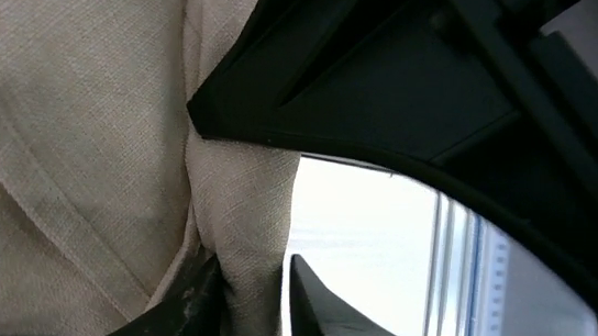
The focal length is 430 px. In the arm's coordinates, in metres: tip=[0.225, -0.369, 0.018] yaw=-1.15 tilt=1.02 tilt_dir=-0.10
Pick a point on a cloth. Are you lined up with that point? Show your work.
Cloth: pixel (59, 182)
Where the gripper would land if it went straight down: (250, 265)
Gap right in the image ≈ -0.061 m
Gap up in the image ≈ 0.028 m
Image right, in the arm's axes = (cos(yaw), sin(yaw)) = (cos(-1.15), sin(-1.15)) = (0.408, -0.913)
Image up, in the arm's axes = (-sin(yaw), cos(yaw)) = (0.913, 0.408)
Move = gap right × image right + gap up × image up = -0.061 × (0.408, -0.913) + 0.028 × (0.913, 0.408) = (0.001, 0.067) m
New position = tip + move = (0.225, -0.369) + (0.001, 0.067) = (0.226, -0.302) m
Length of the move = √(0.001² + 0.067²) = 0.067 m
Lined up (within 0.02 m)? 0.067 ≥ 0.02, so no
